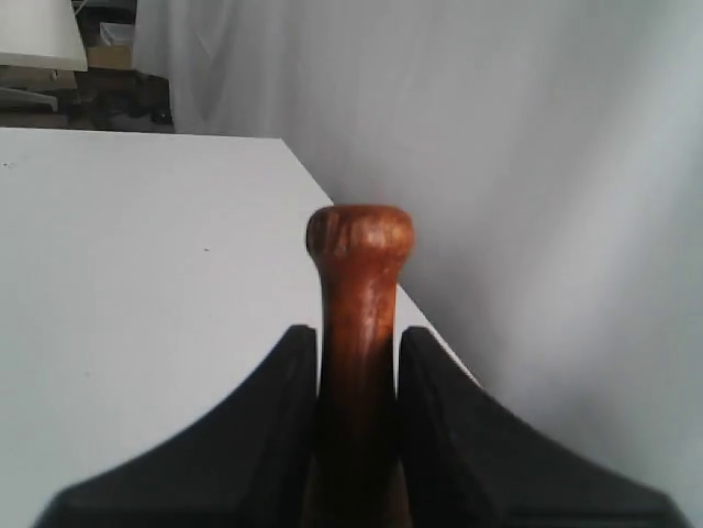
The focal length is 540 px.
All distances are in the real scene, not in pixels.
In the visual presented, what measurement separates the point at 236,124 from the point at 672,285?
0.950m

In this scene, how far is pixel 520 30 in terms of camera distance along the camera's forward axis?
0.513 meters

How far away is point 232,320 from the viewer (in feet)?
1.726

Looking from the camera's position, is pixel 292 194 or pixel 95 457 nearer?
pixel 95 457

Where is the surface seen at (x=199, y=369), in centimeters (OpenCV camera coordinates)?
(-12.9, 10.9, 46.7)

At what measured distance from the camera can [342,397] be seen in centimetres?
8.4

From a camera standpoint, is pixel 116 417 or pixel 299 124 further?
pixel 299 124

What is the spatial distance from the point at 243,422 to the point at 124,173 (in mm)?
698

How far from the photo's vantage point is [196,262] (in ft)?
1.925

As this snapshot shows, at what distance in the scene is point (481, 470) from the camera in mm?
63

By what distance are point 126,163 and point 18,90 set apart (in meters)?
1.812

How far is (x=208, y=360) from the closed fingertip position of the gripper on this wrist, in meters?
0.385

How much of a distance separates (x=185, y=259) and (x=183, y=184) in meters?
0.169

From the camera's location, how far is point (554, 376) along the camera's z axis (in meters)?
0.551

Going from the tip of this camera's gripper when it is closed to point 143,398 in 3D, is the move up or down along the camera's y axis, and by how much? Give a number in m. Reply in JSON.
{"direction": "down", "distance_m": 0.090}

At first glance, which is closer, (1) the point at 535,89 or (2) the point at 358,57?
(1) the point at 535,89

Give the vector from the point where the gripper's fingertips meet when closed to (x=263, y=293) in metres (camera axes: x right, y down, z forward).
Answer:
(-0.093, 0.020, 0.450)

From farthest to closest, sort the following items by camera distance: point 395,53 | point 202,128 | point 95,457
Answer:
point 202,128 > point 395,53 > point 95,457

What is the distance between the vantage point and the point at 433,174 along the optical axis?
66.2cm

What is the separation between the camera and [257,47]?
1034 millimetres

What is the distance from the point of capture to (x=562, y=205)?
0.513 meters

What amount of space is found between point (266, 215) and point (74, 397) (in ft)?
1.117

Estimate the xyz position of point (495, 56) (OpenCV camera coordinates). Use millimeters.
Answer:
(146, -185, 545)

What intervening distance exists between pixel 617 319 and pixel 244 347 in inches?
13.24

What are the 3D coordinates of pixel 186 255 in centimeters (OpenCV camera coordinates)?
(-17.9, 1.5, 59.4)

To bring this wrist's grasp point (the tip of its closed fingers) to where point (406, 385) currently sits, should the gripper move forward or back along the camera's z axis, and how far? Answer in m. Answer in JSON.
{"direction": "back", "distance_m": 0.031}

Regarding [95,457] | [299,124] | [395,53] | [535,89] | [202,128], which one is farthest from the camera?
[202,128]
